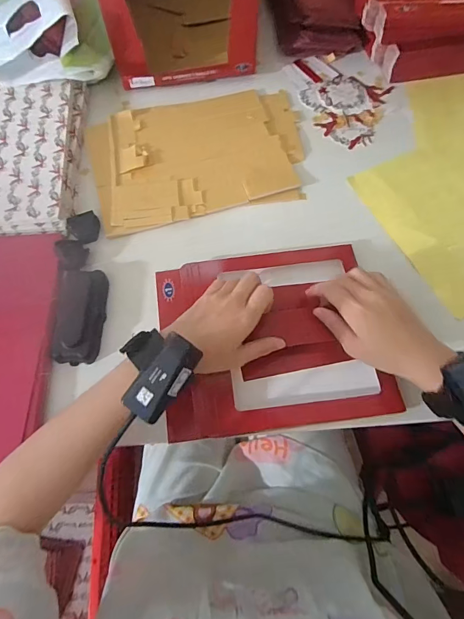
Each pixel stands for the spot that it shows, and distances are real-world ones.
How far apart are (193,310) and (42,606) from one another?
0.254 meters

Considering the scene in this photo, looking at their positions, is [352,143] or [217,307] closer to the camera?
[217,307]

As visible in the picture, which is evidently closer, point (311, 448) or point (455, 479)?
point (311, 448)

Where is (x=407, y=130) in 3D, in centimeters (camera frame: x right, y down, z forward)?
(24.4, -25.0, 54.2)

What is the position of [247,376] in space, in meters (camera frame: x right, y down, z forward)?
(0.016, 0.071, 0.421)

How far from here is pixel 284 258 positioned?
46.5cm

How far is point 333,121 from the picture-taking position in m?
0.551

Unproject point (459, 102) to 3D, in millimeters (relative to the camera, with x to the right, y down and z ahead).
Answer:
(334, -306, 576)

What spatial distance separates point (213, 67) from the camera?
54.9cm

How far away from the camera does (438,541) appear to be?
62.4 cm

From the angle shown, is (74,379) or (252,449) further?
(252,449)

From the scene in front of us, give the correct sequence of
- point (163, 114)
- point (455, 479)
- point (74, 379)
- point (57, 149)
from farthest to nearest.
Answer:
point (455, 479), point (163, 114), point (57, 149), point (74, 379)

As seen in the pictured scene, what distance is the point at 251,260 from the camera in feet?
1.523

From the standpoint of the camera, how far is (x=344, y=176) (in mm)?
515

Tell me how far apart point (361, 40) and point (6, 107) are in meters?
0.543

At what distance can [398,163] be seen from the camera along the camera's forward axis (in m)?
0.520

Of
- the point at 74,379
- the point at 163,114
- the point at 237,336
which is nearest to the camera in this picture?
the point at 237,336

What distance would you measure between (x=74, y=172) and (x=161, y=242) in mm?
167

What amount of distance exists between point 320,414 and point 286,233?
217 mm

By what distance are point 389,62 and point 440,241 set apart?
300mm

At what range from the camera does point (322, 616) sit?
29.7cm

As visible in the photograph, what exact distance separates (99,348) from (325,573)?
0.306m

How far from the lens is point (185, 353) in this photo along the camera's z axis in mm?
300
